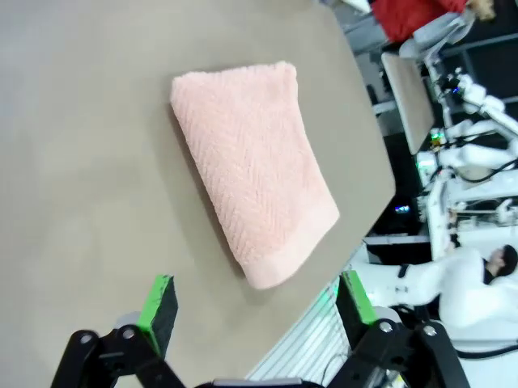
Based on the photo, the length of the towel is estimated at twenty-six centimetres.
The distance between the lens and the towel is thirty-four centimetres.
